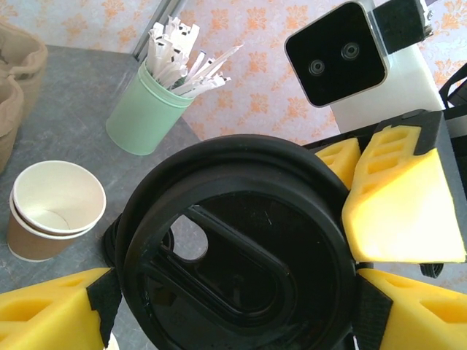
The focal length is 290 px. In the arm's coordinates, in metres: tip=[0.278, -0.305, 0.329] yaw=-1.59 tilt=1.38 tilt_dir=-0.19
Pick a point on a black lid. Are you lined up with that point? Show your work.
Black lid: at (241, 255)
Where the gripper would land if lowered straight down: (233, 281)
Offset right in the picture ≈ -0.002 m
Offset up in the picture ≈ 0.005 m
Picture right, in the arm's axes = (cos(yaw), sin(yaw)) = (cos(-1.59), sin(-1.59)) = (-0.019, -1.000)
Picture up, in the arm's axes = (-sin(yaw), cos(yaw)) = (1.000, -0.019)
Move = offset right · picture right + offset up · picture up = -0.002 · (-0.019, -1.000) + 0.005 · (1.000, -0.019) = (0.005, 0.002) m
Goal = tip + move = (0.278, -0.305) + (0.005, 0.002) = (0.283, -0.303) m
Distance to move = √(0.005² + 0.002²) = 0.005 m
Lined up (within 0.02 m)? 0.005 < 0.02, so yes
